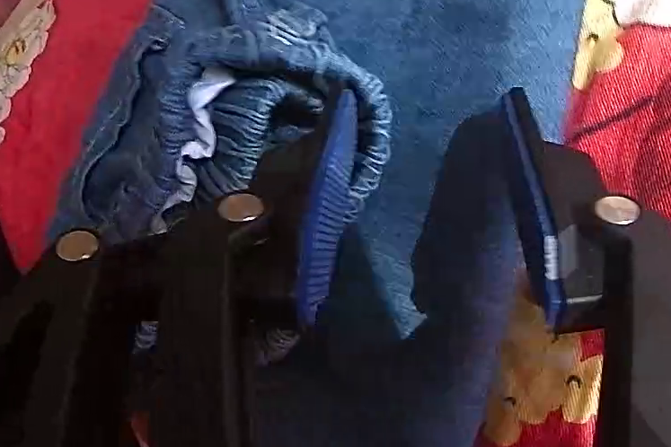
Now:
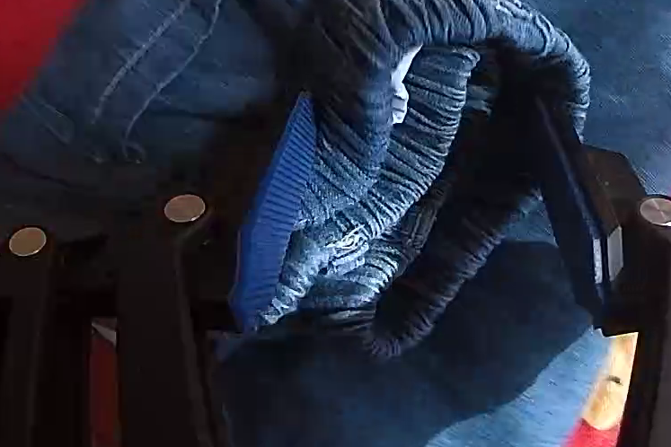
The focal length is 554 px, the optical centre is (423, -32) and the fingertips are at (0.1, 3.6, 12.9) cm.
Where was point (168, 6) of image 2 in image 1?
[109, 111]
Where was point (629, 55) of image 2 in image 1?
[470, 92]
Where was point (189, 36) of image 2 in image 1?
[115, 127]
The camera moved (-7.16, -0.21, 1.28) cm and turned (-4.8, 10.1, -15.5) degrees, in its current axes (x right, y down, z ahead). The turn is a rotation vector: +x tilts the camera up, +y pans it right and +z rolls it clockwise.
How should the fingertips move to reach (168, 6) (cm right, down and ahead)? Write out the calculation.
Match in image 1: (109, 111)
Lens distortion: too large to triangulate
Estimated depth ≈ 14.0 cm
Right of the camera ≈ -7.0 cm
Down from the camera ≈ 1.1 cm
Offset = (right, down, depth) - fingertips = (-7.0, 1.1, 14.0) - (0.1, 3.6, 12.9) = (-7.1, -2.5, 1.1) cm
Between the fingers? no
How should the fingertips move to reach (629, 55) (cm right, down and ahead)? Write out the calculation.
Match in image 1: (470, 92)
Lens distortion: small
Corrected for the turn = (470, 92) rotated by (4.8, -10.1, 15.5) degrees = (345, 40)
Disparity in x = 345 - 629 = -284 px
Pixels from centre = 345 - 423 = -78 px
Depth = (focal length * move right - pixels from centre * move ahead) / disparity = (554 * (-7.16) - (-78) * 1.28) / (-284) = (-3966.64 - (-99.84)) / (-284) = -3866.8 / (-284) = 13.6 cm
Right of the camera ≈ 5.4 cm
Down from the camera ≈ 2.3 cm
Offset = (right, down, depth) - fingertips = (5.4, 2.3, 13.6) - (0.1, 3.6, 12.9) = (5.3, -1.3, 0.7) cm
Between the fingers? no
